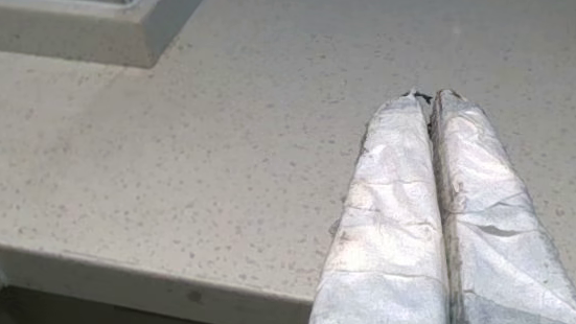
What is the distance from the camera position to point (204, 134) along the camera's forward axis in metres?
0.451

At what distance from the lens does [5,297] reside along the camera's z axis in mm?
435

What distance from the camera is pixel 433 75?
48.0cm

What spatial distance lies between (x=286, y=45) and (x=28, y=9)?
185 mm

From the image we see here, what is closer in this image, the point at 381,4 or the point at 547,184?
the point at 547,184

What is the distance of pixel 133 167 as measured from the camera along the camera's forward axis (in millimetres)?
432

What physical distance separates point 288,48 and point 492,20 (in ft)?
0.549

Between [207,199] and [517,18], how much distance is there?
29.8 cm

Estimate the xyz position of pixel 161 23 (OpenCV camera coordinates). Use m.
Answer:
(-0.091, -0.102, 0.514)

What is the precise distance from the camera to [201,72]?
0.502m

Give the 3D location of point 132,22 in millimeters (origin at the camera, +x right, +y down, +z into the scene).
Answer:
(-106, -97, 486)

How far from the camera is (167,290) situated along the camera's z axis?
1.235 feet

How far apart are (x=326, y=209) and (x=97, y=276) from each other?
0.131 meters

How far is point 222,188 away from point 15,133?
0.152 metres

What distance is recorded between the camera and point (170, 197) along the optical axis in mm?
411

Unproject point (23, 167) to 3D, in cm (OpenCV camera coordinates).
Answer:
(-16.1, 0.3, 44.0)

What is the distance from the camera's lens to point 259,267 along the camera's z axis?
0.366 meters

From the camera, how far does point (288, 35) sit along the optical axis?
53.2 centimetres

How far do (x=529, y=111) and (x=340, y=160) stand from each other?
13.7cm
